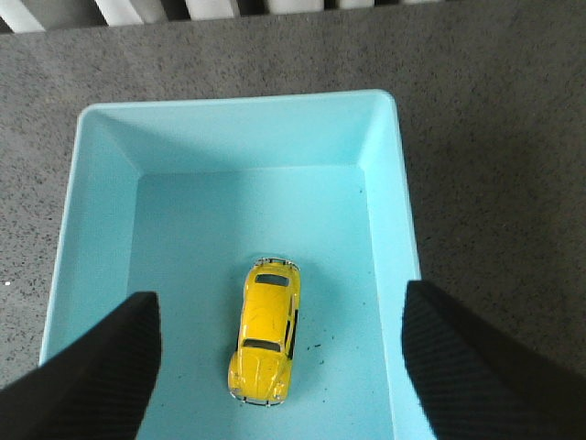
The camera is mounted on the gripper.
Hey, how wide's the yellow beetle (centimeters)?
4.3 centimeters
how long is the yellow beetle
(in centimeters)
11.4 centimeters
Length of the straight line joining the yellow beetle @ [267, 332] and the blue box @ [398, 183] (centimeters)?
14.8 centimeters
